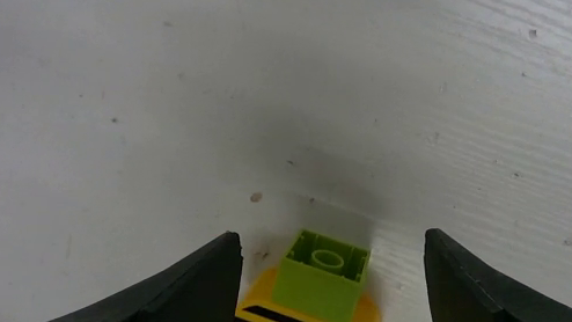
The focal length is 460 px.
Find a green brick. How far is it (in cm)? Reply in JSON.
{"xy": [321, 273], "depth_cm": 16.7}
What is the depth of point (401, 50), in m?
0.172
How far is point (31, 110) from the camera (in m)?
0.202
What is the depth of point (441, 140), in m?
0.179
